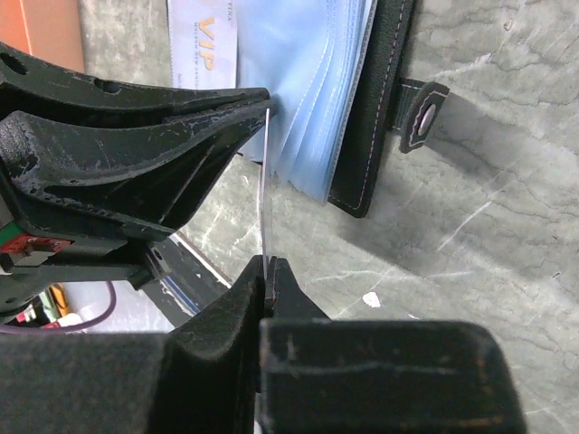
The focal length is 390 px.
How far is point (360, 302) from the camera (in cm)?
20.5
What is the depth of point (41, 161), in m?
0.098
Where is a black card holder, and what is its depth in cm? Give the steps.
Pixel: (398, 104)
Edge pixels: (354, 100), (433, 120)
Size in pixels = √((433 - 354)² + (120 - 100)²) = 81 px
Real size ≈ 3.3 cm
Depth = focal length · real size / size in pixels = 390 · 3.3 / 81 = 15.9 cm
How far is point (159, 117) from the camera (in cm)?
15.2
